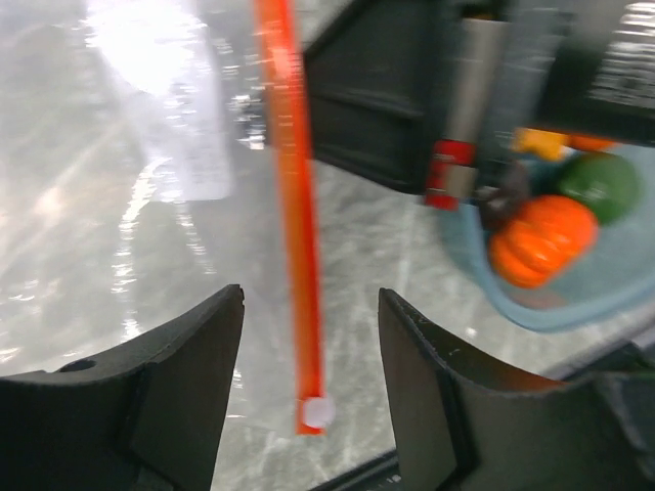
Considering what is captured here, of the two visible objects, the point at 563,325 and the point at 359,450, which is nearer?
the point at 563,325

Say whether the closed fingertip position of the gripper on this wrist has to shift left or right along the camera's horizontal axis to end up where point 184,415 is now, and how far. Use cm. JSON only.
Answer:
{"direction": "left", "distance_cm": 2.6}

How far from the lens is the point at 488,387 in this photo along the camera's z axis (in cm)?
6.4

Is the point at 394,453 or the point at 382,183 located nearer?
the point at 382,183

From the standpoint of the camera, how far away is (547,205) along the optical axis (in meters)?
0.306

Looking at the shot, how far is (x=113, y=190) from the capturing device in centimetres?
25.9

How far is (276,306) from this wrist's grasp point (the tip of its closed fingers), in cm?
15.7

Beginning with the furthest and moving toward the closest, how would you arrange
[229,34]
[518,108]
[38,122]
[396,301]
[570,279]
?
[570,279] → [229,34] → [38,122] → [396,301] → [518,108]

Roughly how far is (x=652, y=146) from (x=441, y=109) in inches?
2.32

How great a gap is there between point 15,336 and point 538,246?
1.181 feet

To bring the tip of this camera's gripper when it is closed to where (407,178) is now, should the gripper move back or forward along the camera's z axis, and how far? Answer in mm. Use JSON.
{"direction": "back", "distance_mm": 22}

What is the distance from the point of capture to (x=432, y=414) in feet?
0.246

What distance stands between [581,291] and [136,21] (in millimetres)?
457

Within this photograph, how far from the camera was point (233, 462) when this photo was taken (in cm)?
29.7

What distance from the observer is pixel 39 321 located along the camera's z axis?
0.249 m

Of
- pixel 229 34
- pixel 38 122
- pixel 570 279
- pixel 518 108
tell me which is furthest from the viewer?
pixel 570 279

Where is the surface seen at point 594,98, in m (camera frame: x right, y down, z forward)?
(0.068, -0.038, 0.101)

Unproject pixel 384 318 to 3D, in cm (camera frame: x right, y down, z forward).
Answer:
(2.0, 2.4, 13.8)

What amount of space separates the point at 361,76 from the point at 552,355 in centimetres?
38.4

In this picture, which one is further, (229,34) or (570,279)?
(570,279)

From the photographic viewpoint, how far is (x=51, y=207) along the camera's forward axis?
0.248m

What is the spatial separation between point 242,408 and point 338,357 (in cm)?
8.3

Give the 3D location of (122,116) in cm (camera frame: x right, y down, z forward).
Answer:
(-13.2, -8.6, 25.8)

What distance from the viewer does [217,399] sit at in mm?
118

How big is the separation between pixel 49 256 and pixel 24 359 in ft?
0.218

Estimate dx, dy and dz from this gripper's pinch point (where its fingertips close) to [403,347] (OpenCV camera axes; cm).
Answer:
(2.6, 0.8, -4.6)

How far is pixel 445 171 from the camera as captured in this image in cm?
11.2
